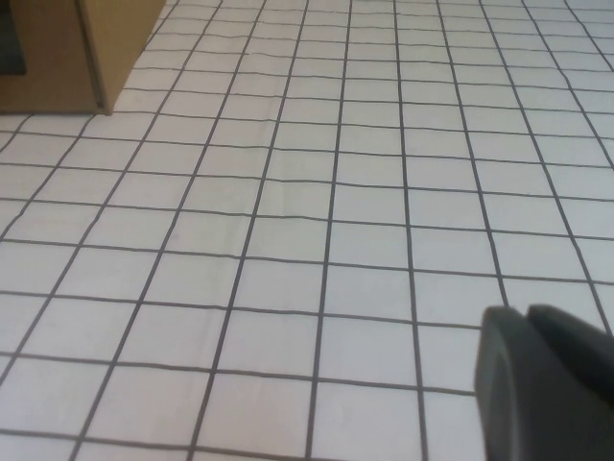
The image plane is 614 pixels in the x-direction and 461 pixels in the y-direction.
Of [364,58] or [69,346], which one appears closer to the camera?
[69,346]

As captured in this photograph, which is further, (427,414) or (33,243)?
(33,243)

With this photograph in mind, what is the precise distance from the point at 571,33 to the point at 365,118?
0.281 meters

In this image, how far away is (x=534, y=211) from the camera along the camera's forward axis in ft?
1.215

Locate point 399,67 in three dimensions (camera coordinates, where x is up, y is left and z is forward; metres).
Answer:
(0.154, -0.091, 0.529)

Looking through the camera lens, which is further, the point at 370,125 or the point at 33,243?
the point at 370,125

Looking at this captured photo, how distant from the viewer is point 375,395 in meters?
0.267

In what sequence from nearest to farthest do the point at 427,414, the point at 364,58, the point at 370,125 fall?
the point at 427,414, the point at 370,125, the point at 364,58

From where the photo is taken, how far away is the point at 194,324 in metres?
0.299

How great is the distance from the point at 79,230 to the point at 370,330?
0.616 feet

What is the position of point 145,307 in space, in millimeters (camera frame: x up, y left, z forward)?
(-38, 81, 307)

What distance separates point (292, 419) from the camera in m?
0.257

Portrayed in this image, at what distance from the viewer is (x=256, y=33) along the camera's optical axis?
59.0 cm

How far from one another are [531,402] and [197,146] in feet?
1.222

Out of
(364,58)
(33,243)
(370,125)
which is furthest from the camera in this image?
(364,58)

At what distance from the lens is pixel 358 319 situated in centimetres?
30.1

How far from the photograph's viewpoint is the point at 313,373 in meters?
0.276

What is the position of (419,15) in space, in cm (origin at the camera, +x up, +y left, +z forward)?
(23.7, -12.9, 62.4)

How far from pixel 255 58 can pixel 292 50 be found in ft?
0.126

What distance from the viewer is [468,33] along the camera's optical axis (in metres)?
0.590

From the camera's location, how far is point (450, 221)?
36.2 centimetres

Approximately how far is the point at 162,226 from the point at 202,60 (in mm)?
242

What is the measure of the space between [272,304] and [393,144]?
0.182m
